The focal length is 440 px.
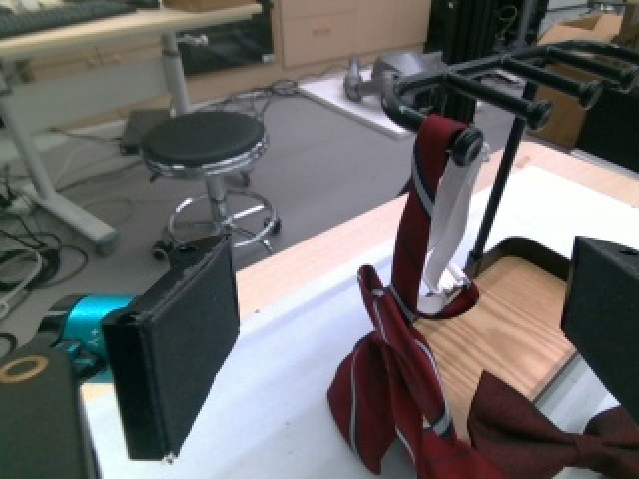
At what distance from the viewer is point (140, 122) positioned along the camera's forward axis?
214.3cm

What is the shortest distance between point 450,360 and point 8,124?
1.57m

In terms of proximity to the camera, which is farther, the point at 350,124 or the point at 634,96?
the point at 350,124

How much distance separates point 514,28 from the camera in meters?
3.17

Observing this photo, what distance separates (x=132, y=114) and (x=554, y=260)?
2275mm

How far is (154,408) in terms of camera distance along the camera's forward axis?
6.8cm

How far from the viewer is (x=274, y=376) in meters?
0.29

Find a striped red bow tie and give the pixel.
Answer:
[388, 380]

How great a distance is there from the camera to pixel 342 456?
0.803 feet

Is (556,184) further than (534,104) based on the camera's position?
Yes

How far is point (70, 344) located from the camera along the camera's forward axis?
0.07 meters

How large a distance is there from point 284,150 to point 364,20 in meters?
1.42

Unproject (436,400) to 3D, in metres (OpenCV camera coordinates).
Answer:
(0.041, 0.057, 0.149)

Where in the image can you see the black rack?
(522, 84)

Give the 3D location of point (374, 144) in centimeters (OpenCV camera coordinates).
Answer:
(26.5, -45.3, 205.9)

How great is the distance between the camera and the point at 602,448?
0.21 m

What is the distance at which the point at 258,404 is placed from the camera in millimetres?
274

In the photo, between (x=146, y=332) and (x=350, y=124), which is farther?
(x=350, y=124)

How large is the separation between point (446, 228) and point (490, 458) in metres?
0.12
